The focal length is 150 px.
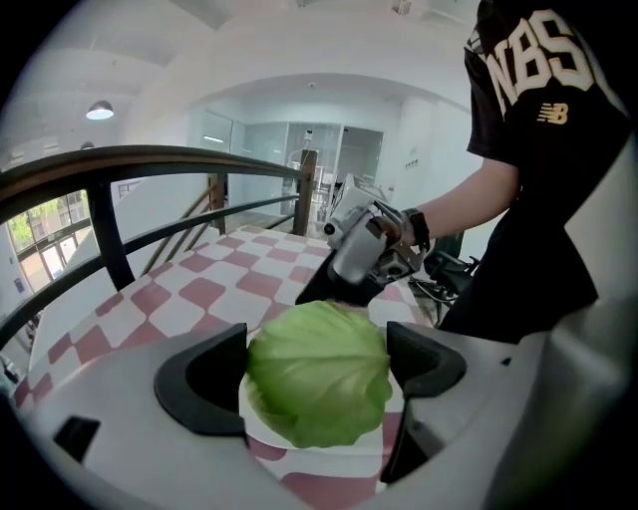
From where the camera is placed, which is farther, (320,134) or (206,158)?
(320,134)

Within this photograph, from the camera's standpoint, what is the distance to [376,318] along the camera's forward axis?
24.7cm

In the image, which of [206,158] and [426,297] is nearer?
[206,158]

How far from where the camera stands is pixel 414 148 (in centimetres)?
170.4

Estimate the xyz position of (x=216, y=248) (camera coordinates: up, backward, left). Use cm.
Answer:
(1.4, -37.3, 28.1)

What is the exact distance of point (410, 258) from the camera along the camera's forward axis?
0.551 feet

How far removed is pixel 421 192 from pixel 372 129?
2.195 m

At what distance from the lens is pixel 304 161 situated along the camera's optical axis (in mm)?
1428

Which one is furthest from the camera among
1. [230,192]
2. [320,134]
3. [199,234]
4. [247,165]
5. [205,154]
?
[230,192]

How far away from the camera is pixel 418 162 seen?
1.581 meters

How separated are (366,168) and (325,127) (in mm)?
1326

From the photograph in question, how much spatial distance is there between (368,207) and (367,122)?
12.312ft

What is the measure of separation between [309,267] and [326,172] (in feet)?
11.314

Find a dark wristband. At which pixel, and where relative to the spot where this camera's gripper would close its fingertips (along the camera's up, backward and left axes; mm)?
[421, 230], offset (87, -84, -142)

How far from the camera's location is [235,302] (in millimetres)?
229

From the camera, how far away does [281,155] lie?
10.644 feet

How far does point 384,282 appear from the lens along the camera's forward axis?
0.187 m

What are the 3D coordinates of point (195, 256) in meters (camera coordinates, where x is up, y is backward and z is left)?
(-0.007, -0.319, 0.308)
